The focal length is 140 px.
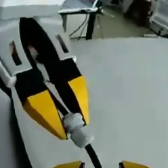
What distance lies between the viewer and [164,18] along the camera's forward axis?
214.9cm

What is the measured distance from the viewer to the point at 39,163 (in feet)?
0.78

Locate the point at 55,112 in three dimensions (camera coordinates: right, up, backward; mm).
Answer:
(-24, -24, -118)

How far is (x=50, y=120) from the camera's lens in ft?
0.37

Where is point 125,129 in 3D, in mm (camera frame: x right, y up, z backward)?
(99, -109, -319)

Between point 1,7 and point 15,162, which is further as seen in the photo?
point 15,162

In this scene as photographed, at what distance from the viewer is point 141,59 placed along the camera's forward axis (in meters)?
0.57

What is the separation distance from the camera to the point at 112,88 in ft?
1.36

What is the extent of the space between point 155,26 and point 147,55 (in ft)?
9.32

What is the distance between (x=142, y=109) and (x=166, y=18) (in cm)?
256.0

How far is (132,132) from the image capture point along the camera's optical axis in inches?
12.46

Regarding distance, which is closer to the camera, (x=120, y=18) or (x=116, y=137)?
(x=116, y=137)

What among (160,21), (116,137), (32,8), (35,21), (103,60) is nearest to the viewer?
(32,8)

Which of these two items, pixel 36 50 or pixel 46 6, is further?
pixel 36 50

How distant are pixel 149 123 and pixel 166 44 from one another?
2.144 ft

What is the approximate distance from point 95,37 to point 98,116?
2.07m

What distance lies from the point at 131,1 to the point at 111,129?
13.204ft

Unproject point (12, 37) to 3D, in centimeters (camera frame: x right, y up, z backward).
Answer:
(-6.6, 4.3, -11.6)

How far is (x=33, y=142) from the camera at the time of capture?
26.7 cm

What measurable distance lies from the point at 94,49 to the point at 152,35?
8.948 feet

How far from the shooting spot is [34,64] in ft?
0.41

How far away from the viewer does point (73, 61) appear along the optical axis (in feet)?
0.48

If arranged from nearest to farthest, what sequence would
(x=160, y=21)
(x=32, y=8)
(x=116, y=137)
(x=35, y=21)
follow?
(x=32, y=8)
(x=35, y=21)
(x=116, y=137)
(x=160, y=21)
